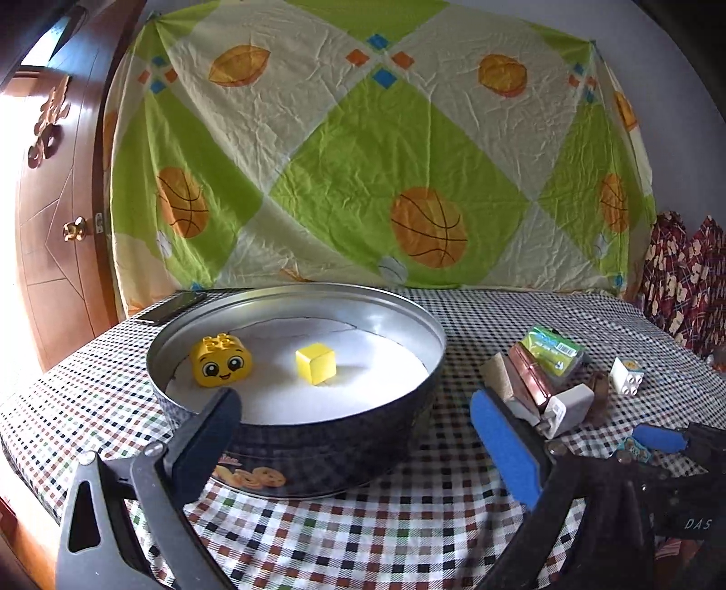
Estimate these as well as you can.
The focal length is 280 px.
- Seen from the camera, in which direction would pushing the dark phone sideways never bring it nearer to the yellow toy building block seen at (316, 359): right or left?
- Left.
- Which direction, right or left, is a sideways-moving arm going if it passes over the yellow toy building block seen at (316, 359) before the dark phone?
- Left.
- Moving at the same steady speed straight from the camera, which could the gripper reach first, the yellow toy building block seen at (316, 359) or the dark phone?
- The yellow toy building block.
